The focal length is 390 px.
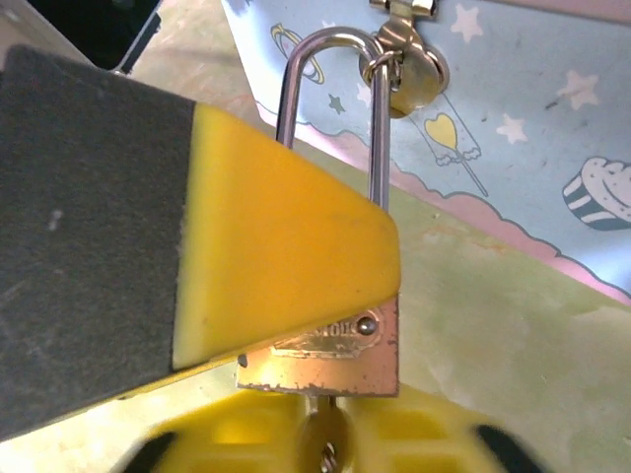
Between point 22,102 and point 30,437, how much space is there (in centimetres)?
21.4

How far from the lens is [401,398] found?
7.3 centimetres

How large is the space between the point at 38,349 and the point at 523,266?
140 mm

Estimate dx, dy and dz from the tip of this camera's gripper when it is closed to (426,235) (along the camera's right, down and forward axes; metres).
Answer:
(0.042, -0.037, 0.063)

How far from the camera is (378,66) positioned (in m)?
0.091

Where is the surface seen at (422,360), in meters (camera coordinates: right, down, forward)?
(0.037, 0.044, 0.137)

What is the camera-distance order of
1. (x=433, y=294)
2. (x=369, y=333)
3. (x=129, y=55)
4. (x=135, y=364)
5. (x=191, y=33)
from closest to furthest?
(x=135, y=364), (x=369, y=333), (x=129, y=55), (x=433, y=294), (x=191, y=33)

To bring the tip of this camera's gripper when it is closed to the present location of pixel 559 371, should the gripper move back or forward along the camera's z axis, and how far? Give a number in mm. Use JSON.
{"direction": "forward", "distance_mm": 27}

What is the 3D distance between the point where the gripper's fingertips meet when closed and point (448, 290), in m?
0.071

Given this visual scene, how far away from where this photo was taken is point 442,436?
0.062m

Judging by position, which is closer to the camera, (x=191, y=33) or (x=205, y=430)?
(x=205, y=430)

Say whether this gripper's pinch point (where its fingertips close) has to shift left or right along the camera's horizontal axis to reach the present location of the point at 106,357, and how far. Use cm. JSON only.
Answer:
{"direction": "left", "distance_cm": 2.7}

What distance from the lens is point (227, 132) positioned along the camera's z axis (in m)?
0.051

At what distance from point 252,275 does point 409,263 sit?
114 mm

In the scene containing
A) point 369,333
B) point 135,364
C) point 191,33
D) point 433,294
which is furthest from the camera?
point 191,33

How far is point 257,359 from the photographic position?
6.8cm

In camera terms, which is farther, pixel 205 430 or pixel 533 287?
pixel 533 287

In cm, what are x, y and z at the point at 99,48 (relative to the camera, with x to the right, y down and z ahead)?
(-5.9, -5.0, 10.2)

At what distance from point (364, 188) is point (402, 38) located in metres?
0.087

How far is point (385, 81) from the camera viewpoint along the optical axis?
9.0 centimetres

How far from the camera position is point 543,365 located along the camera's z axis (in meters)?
0.122

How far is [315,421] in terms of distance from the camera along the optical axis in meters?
0.073

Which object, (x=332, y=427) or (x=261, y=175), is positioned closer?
(x=261, y=175)

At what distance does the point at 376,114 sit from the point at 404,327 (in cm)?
8.7

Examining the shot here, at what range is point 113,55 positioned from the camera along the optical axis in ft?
0.349

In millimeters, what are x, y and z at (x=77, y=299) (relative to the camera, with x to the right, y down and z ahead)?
(-30, 8, 47)
